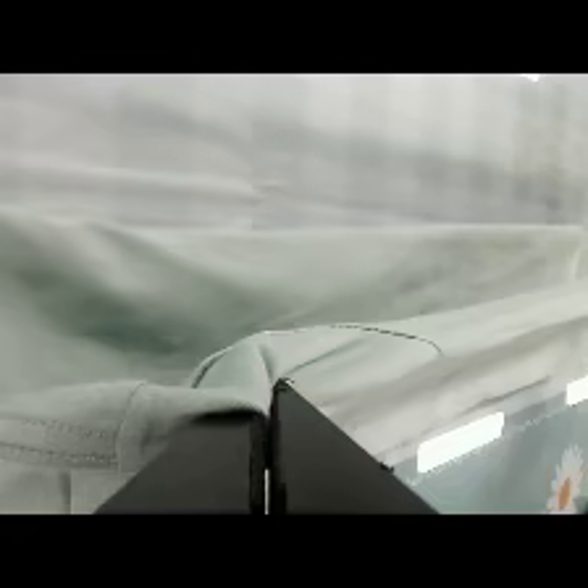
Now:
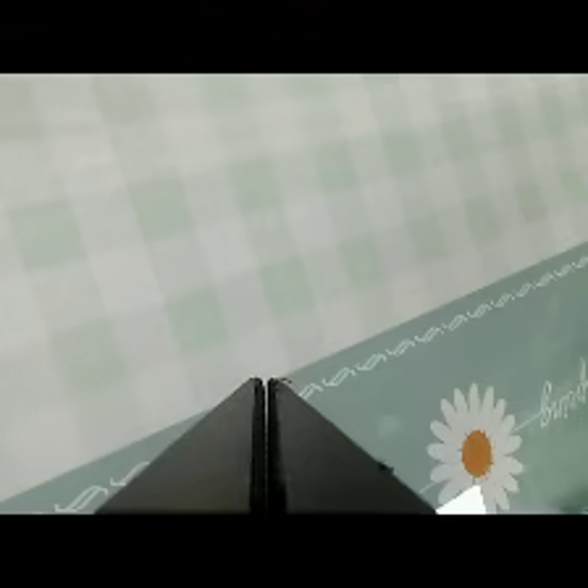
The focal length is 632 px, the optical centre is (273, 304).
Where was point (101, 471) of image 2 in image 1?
out of view
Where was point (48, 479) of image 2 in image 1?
out of view
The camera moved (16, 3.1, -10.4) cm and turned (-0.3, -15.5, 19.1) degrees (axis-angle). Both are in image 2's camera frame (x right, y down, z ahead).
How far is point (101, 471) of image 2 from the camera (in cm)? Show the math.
Match in image 1: out of view, so can't triangulate
Depth ≈ 38.8 cm
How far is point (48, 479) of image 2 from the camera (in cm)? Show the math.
Match in image 1: out of view, so can't triangulate
Depth ≈ 37.1 cm
